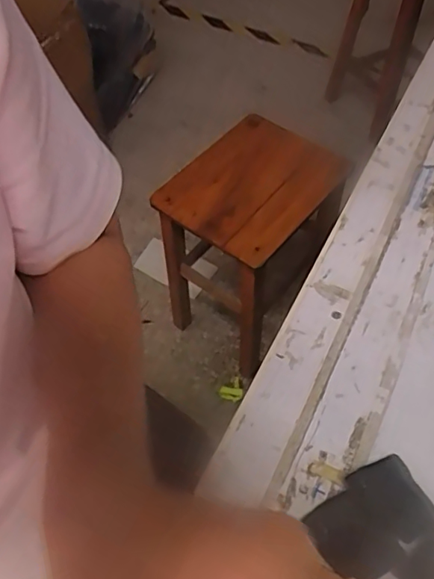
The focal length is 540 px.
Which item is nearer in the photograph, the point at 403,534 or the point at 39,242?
the point at 39,242

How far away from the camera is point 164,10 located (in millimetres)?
2447

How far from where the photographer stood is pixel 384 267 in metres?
0.48

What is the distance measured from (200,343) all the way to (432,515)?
39.64 inches

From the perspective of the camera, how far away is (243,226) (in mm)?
923

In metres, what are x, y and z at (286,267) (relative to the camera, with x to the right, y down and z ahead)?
(0.173, -0.055, 1.321)

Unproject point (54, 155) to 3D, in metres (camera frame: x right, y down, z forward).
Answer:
(-0.078, -0.065, 0.263)

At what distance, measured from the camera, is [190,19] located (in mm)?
2434

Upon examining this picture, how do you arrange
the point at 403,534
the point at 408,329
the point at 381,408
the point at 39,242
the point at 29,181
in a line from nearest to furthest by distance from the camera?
1. the point at 29,181
2. the point at 39,242
3. the point at 403,534
4. the point at 381,408
5. the point at 408,329

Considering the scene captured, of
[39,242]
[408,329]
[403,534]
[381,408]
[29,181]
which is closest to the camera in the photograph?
[29,181]

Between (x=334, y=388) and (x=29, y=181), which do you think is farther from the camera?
(x=334, y=388)

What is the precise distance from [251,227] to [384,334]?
505mm

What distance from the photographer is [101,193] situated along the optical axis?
30.9 centimetres

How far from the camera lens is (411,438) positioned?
1.261 ft

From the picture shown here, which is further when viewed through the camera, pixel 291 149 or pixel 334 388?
pixel 291 149

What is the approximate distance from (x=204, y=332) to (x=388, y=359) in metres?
0.94

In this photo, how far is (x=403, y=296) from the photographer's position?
1.509ft

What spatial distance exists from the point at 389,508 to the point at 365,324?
149mm

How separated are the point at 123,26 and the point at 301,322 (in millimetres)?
1707

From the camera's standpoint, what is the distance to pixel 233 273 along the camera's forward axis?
5.020ft

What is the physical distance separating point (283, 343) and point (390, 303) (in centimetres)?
10.2

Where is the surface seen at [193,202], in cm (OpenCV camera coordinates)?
(-4.0, -15.4, 95.7)

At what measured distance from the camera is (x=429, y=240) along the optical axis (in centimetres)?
49.5
